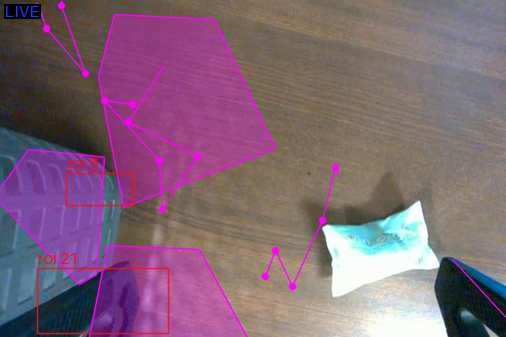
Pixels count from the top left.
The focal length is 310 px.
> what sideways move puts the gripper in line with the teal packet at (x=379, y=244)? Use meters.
0.103 to the right
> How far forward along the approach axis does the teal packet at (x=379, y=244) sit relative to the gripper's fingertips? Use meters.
0.201
